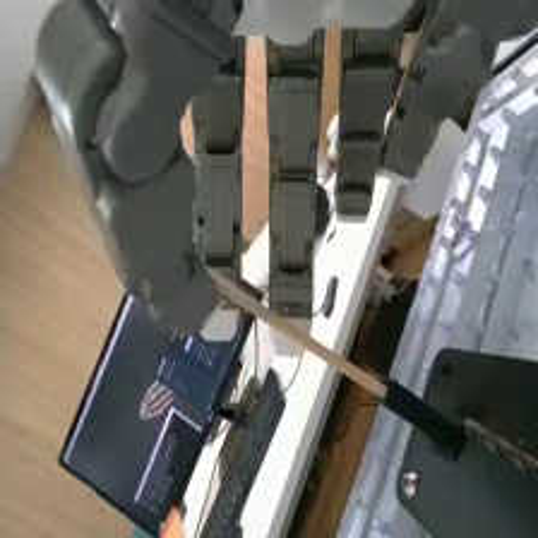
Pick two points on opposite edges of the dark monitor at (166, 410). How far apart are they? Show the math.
Actual span ≈ 32.6 cm
Edge pixels: (92, 380), (210, 429)
Span in the image = √((210 − 92)² + (429 − 380)²) = 128 px
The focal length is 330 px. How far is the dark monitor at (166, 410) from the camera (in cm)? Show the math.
Depth = focal length × actual span ÷ span in the image = 330 × 32.6 ÷ 128 = 84.0 cm
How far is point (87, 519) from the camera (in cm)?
233.9
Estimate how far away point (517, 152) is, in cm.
21.3
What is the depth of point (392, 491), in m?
0.204
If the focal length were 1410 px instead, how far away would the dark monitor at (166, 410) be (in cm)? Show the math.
Depth = focal length × actual span ÷ span in the image = 1410 × 32.6 ÷ 128 = 359.1 cm
